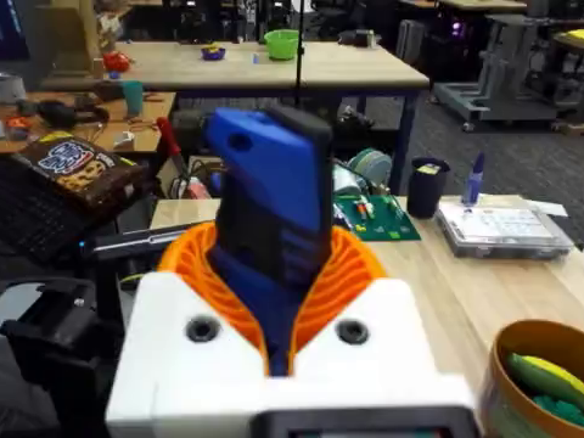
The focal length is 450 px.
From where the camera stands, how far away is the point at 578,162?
3123mm

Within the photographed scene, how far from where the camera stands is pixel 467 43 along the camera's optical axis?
4455mm

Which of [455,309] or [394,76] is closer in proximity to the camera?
[455,309]

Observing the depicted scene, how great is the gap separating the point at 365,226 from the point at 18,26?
58.31 inches

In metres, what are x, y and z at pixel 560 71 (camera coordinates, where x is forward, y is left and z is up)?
(3.860, -2.243, 1.244)

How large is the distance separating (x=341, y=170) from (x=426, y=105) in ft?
11.075

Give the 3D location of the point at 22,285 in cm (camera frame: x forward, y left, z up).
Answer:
(37.0, 23.2, -5.7)

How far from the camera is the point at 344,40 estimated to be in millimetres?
2906

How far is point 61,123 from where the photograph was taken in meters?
1.471

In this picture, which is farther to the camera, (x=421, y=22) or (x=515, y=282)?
(x=421, y=22)

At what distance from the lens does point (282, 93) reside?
2119mm

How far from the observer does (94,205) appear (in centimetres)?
80.0

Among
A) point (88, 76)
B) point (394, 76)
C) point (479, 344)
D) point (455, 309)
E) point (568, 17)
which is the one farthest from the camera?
point (568, 17)

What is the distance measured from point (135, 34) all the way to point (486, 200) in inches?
159.79

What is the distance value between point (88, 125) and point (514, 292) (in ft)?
4.535

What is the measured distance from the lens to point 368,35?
2799 mm

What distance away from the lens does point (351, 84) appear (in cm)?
214.3

